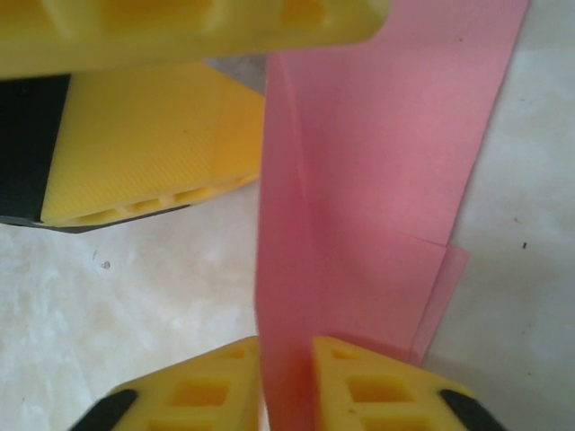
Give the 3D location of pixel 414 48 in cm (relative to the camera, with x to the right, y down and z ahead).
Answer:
(3.5, -4.8, 9.8)

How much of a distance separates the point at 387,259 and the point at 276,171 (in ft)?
0.14

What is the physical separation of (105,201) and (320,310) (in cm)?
6.1

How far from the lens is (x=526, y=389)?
0.254 ft

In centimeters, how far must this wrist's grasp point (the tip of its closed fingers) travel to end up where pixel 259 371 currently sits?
1.8

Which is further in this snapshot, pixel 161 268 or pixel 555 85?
pixel 161 268

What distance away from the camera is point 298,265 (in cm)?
10.2

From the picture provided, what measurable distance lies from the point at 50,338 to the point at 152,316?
0.221 ft

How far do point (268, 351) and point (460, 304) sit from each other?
5.0cm

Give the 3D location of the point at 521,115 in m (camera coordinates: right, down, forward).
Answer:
(0.058, -0.026, 0.086)

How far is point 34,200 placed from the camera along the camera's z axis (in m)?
0.07

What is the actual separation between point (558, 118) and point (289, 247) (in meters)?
0.07

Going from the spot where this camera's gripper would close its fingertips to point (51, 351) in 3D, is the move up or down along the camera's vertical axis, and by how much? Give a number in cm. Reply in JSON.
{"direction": "down", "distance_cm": 2.5}

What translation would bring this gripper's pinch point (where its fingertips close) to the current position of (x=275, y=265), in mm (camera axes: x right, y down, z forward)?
(-4, -22, 10)

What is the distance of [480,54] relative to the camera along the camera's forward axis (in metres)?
0.09

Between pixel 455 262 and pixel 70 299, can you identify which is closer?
pixel 455 262

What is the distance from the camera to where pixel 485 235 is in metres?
0.09

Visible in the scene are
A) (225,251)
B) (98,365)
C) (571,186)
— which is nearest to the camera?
(571,186)

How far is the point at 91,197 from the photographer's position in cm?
7.7

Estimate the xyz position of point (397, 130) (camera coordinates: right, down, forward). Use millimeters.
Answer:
(30, -24, 96)

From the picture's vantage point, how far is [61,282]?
164 mm

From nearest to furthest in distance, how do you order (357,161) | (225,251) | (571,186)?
(571,186)
(357,161)
(225,251)

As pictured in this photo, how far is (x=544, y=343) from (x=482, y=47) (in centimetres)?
7.4

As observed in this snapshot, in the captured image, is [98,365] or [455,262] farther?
[98,365]

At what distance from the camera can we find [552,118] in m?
0.08

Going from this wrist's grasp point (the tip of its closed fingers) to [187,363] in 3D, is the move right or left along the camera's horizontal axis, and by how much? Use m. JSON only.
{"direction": "left", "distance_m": 0.022}

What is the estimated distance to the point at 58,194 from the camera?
76mm
